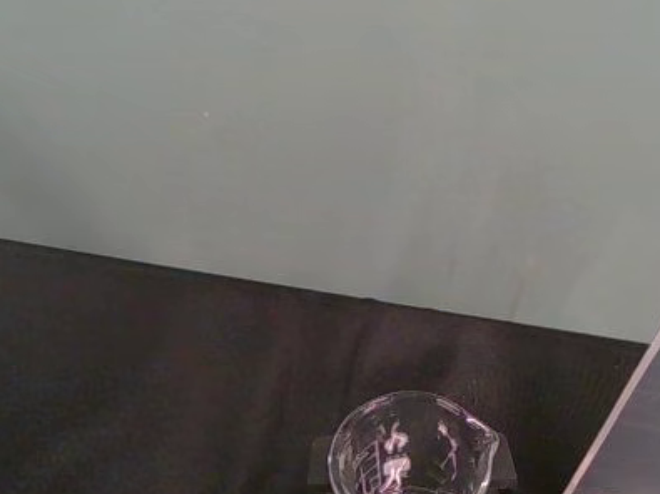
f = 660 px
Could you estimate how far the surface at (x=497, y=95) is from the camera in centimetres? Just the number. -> 60.9
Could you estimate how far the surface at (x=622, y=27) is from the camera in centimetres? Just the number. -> 53.9
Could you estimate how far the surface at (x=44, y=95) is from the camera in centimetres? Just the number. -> 69.9
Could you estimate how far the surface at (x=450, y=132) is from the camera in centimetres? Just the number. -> 64.7
